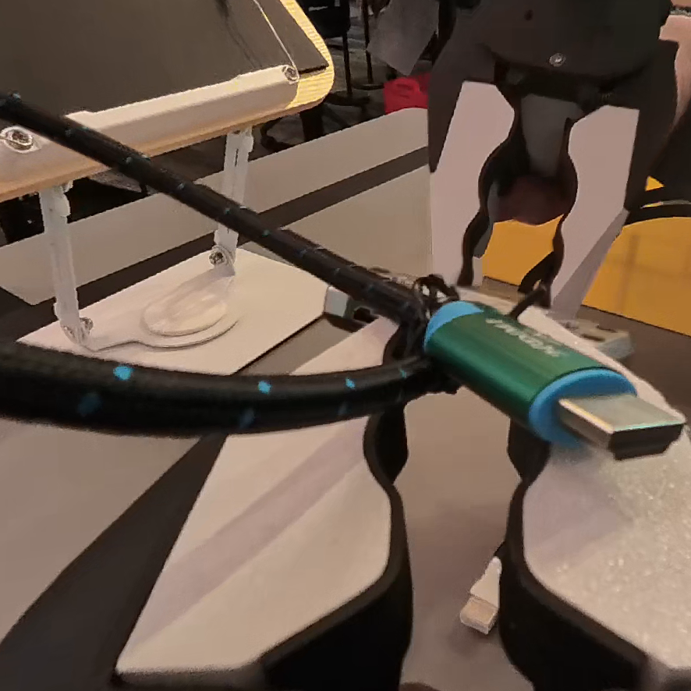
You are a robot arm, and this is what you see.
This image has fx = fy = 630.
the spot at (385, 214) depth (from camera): 698 mm
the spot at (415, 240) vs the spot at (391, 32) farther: the spot at (391, 32)
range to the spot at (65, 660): 68 mm
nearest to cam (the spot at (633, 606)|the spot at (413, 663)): the spot at (633, 606)
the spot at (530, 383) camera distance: 84 mm
